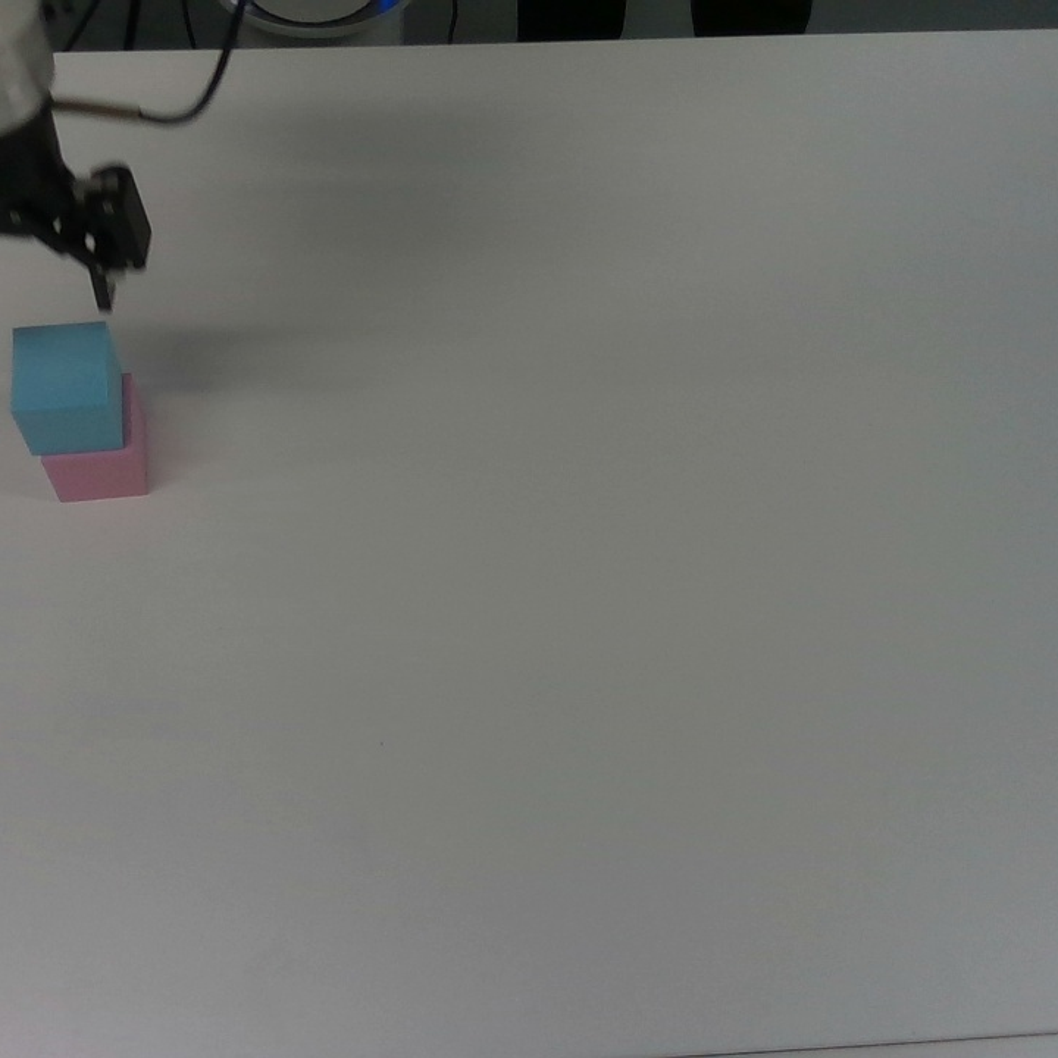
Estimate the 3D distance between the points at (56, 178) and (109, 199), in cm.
2.8
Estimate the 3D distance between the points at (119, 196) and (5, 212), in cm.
6.4
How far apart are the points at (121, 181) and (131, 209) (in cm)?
1.9
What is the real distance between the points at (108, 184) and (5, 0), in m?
0.135
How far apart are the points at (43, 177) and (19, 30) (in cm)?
9.6
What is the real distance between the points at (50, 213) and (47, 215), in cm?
0.2
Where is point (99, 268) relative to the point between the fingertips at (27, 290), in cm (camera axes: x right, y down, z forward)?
5.3, -0.5, -4.3
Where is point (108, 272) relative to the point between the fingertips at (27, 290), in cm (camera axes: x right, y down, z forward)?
5.7, -0.3, -3.8
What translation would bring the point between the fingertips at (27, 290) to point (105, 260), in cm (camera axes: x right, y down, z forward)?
5.7, -0.8, -4.5
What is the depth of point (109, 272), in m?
0.742
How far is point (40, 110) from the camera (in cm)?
65.0
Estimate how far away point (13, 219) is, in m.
0.693
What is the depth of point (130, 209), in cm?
71.3
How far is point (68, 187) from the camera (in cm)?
69.3
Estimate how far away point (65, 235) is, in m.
0.713
